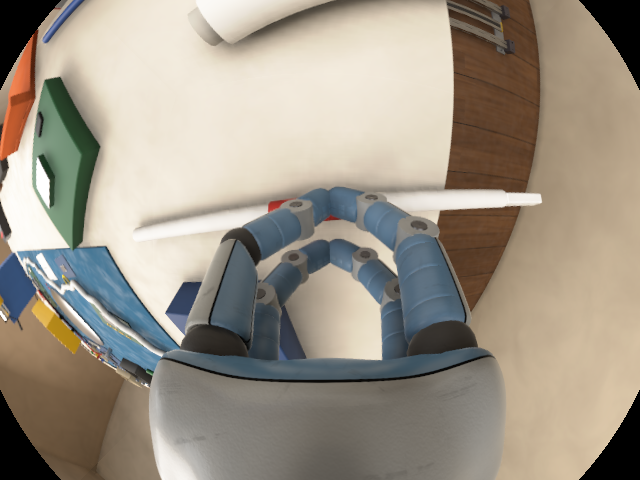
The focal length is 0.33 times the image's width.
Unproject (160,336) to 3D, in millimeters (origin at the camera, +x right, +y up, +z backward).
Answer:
(-314, -190, -306)

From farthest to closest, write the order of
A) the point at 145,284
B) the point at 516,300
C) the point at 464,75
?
the point at 516,300 > the point at 464,75 > the point at 145,284

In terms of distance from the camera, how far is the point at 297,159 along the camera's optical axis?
140mm

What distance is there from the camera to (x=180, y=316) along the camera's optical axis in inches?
6.75

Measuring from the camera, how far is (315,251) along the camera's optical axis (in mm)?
132

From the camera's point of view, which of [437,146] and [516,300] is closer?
[437,146]

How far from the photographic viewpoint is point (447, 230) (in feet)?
3.406

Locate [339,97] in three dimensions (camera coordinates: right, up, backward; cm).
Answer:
(1.3, 9.2, -11.6)

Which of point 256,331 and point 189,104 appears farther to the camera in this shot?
point 189,104

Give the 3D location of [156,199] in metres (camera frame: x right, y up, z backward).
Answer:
(-0.153, 0.038, -0.156)

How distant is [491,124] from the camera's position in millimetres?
692

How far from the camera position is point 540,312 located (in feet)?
2.334

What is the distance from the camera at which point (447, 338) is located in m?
0.038

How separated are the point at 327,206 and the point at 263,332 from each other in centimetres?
7.1

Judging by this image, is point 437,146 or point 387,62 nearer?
point 387,62

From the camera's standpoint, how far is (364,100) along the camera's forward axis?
0.380 feet

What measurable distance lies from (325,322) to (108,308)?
0.474m

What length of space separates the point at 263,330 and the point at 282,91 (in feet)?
0.455

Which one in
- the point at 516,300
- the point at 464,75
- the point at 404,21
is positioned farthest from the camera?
the point at 516,300

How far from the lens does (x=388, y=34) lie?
0.285 ft

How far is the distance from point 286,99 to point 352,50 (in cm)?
5.5

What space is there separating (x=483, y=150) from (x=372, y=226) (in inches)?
44.46
